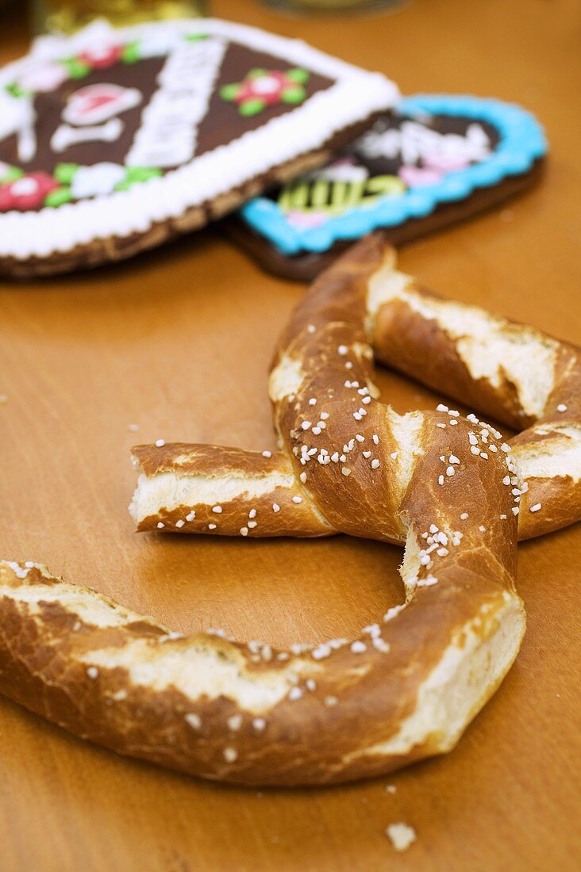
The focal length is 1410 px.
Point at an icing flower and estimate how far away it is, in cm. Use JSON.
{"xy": [267, 89], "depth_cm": 47.3}
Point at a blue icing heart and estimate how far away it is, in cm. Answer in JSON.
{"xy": [409, 199], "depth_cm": 45.5}
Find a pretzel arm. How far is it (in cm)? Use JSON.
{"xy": [222, 491], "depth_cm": 36.5}
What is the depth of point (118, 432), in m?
0.41
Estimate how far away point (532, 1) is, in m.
0.62
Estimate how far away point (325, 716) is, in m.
0.32
